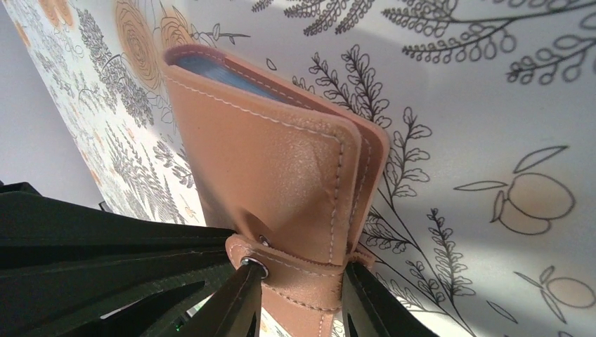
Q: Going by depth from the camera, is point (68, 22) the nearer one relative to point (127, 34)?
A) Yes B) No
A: B
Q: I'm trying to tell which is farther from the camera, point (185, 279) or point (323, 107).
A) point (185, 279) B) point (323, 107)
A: A
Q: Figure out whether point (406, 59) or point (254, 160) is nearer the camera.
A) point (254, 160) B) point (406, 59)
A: B
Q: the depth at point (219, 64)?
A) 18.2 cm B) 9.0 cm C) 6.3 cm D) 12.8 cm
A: B
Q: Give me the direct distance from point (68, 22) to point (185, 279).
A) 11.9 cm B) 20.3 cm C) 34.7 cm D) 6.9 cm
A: B
